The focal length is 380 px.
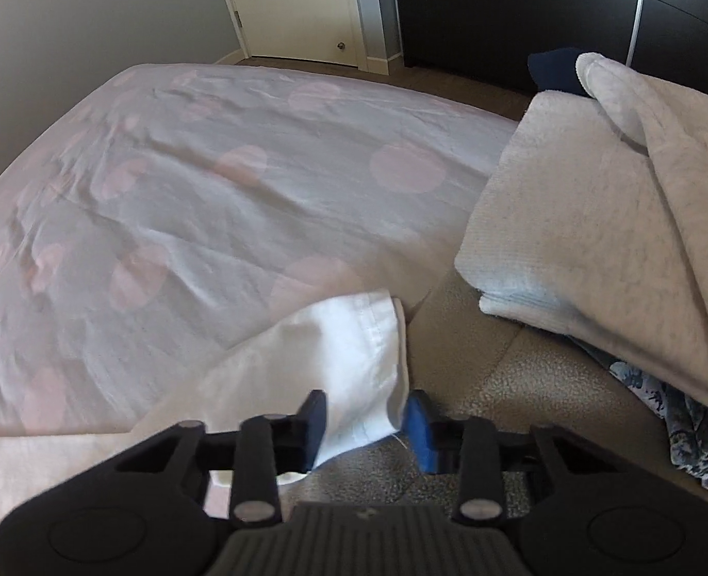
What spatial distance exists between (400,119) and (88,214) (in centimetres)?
37.0

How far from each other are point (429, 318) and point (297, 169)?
0.213 m

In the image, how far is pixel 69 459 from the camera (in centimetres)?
21.3

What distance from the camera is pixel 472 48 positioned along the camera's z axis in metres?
1.156

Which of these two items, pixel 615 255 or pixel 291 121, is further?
pixel 291 121

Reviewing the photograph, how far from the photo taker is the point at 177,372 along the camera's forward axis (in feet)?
0.794

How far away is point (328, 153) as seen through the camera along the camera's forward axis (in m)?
0.347

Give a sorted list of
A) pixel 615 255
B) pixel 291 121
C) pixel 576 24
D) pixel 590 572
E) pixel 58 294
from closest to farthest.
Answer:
pixel 590 572
pixel 615 255
pixel 58 294
pixel 291 121
pixel 576 24

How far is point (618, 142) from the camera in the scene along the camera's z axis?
0.144 metres

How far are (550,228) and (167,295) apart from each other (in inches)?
10.59

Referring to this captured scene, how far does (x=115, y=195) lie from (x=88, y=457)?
29.8 centimetres

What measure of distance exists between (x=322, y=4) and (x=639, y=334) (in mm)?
1735

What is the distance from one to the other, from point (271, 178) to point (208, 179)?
0.072m

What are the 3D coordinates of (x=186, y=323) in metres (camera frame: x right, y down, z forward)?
(-0.123, 0.025, 0.264)

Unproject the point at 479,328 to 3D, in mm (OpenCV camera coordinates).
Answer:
(59, 19, 175)

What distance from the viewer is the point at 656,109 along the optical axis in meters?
0.117

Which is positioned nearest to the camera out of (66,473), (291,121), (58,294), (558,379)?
(558,379)

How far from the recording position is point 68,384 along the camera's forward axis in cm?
25.0

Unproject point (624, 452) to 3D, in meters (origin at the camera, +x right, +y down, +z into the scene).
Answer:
(0.105, 0.063, 0.113)

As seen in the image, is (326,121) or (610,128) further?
(326,121)

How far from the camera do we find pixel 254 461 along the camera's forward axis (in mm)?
70

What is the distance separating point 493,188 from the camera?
16.6 cm

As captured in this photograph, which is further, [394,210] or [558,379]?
[394,210]
